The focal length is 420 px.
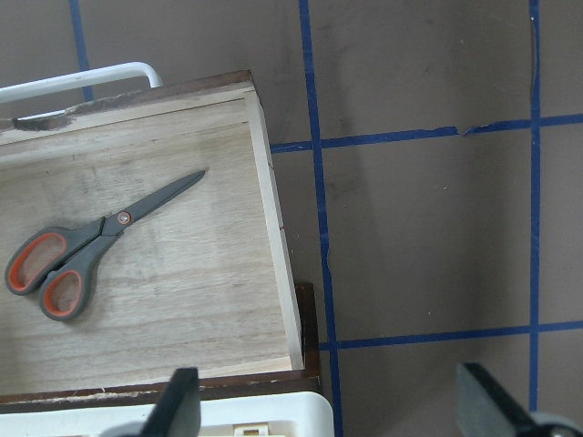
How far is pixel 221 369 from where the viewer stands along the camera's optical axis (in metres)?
0.371

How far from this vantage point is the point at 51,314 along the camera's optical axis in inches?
14.43

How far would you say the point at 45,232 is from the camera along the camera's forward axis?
36.4 centimetres

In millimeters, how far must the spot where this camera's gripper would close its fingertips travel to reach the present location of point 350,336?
351

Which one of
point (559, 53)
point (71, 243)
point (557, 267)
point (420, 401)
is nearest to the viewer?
point (71, 243)

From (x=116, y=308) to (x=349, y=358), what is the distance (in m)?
0.272

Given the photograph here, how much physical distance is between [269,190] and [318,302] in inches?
8.27

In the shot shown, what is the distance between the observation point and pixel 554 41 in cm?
43.6

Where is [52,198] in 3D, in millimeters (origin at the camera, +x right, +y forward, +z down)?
(-213, 375, -20)

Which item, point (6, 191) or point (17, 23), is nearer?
point (6, 191)

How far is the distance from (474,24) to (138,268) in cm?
41.0

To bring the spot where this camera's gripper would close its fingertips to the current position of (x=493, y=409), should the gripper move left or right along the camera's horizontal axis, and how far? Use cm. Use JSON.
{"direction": "right", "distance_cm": 4.4}

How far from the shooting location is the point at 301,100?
0.453 meters

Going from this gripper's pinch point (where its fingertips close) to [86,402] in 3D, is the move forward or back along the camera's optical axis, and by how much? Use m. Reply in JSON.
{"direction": "forward", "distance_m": 0.129}

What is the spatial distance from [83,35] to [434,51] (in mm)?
371

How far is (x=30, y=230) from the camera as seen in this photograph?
0.376 meters

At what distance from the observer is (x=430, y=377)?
504mm

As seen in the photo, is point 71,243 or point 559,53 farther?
point 559,53

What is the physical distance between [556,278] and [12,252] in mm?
561

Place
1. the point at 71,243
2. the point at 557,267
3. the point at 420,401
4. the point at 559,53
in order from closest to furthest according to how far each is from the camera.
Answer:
the point at 71,243
the point at 559,53
the point at 557,267
the point at 420,401

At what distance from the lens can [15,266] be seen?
36.9cm

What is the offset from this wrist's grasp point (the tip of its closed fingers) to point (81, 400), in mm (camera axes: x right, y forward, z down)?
(-158, 130, 66)

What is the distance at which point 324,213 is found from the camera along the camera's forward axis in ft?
1.554

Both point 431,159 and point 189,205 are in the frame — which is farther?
point 431,159

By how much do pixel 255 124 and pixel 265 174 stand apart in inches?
1.55

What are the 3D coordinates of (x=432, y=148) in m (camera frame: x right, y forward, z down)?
(0.151, 0.458, -0.077)

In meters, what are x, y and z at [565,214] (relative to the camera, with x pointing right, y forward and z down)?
(0.302, 0.466, -0.006)
